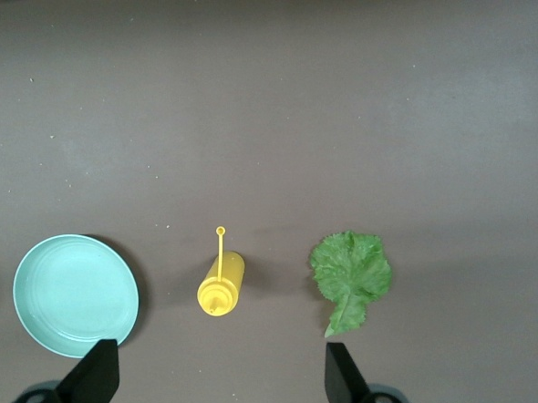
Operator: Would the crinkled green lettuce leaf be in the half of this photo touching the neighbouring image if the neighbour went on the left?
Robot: No
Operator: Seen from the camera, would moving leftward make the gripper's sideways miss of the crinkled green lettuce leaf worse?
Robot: Yes
